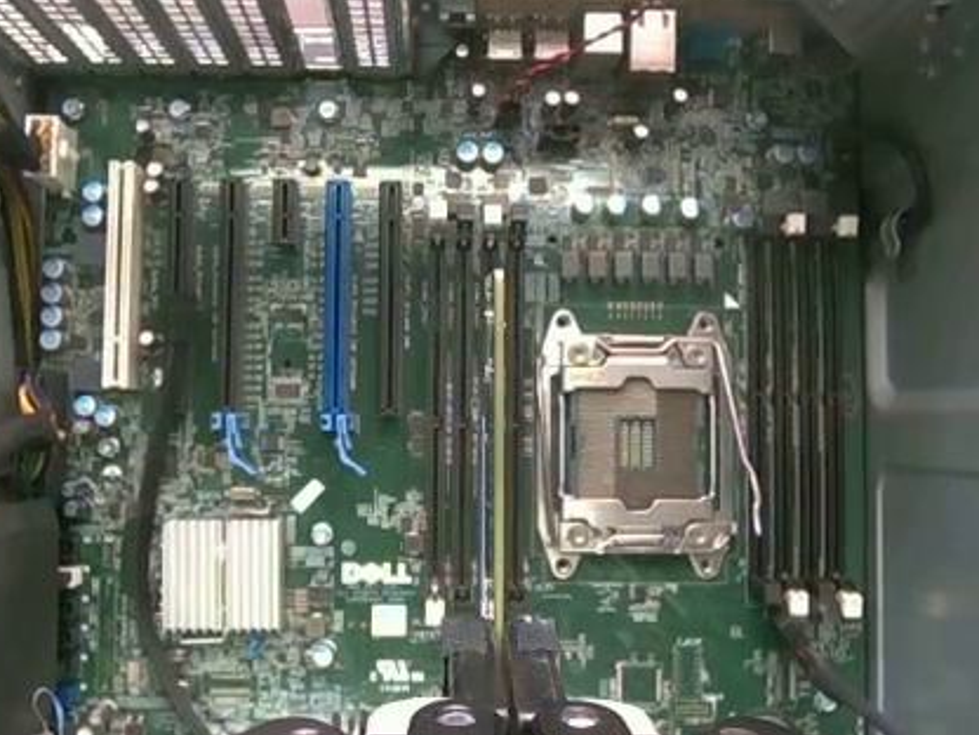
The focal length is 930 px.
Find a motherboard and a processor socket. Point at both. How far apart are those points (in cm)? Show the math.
Motherboard: at (528, 328), depth ≈ 36.2 cm
Processor socket: at (631, 465), depth ≈ 35.7 cm
Offset in the image plane ≈ 6.6 cm
Depth offset = 36.2 − 35.7 = 0.5 cm
Total distance = √(offset in the image plane² + depth offset²) = √(6.6² + 0.5²) = 6.6 cm
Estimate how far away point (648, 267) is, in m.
0.36
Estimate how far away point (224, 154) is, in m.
0.36
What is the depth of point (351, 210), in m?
0.36
